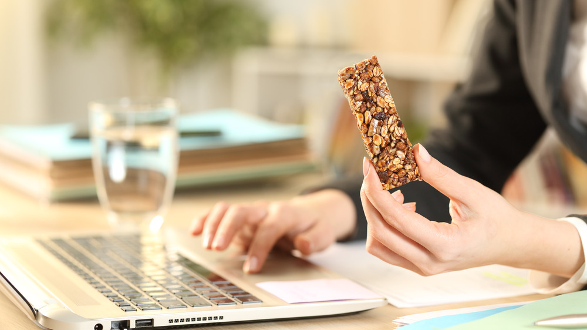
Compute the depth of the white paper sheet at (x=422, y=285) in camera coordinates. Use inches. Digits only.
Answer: 32.8
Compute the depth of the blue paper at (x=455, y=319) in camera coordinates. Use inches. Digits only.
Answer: 27.9
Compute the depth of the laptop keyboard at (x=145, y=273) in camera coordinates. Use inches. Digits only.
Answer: 31.7
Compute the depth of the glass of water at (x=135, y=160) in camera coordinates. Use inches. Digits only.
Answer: 39.9
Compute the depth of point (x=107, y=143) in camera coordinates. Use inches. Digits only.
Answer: 39.9
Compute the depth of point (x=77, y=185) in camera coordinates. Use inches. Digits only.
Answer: 45.9
